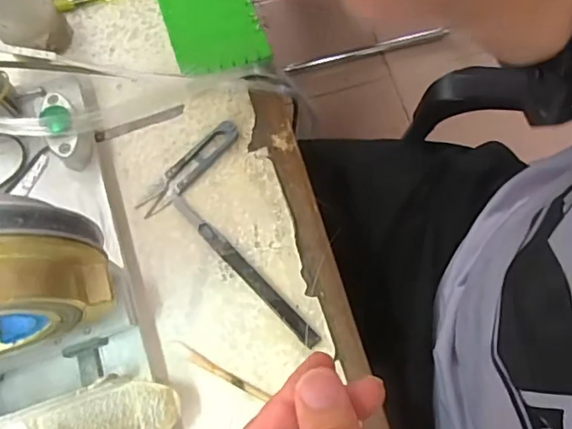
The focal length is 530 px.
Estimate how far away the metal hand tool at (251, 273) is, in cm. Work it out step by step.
Edges: (173, 196), (316, 345)
Physical span across the view ≈ 15.7 cm
Apparent span = √((316 - 173)² + (345 - 196)²) = 207 px
Depth = focal length · physical span / apparent span = 530 · 15.7 / 207 = 40.2 cm
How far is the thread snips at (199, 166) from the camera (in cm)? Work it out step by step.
Edges: (144, 217), (238, 127)
Physical span across the view ≈ 10.7 cm
Apparent span = √((238 - 144)² + (217 - 127)²) = 130 px
Depth = focal length · physical span / apparent span = 530 · 10.7 / 130 = 43.6 cm
